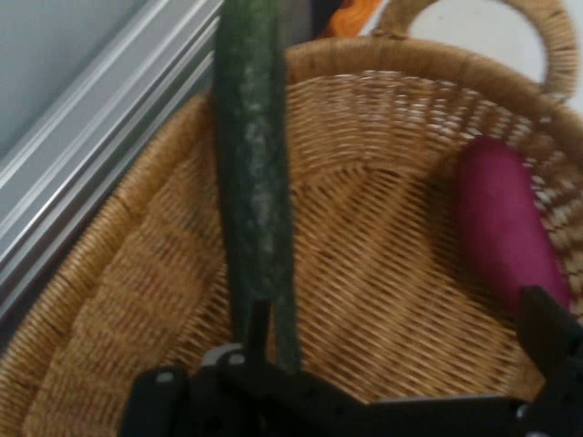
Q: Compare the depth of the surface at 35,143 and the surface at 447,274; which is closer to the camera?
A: the surface at 447,274
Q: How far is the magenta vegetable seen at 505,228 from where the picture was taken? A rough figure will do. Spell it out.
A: twenty-nine centimetres
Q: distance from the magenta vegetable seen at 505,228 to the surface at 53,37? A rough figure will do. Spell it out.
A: thirty-four centimetres
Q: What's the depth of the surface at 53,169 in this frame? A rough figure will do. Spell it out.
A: forty centimetres
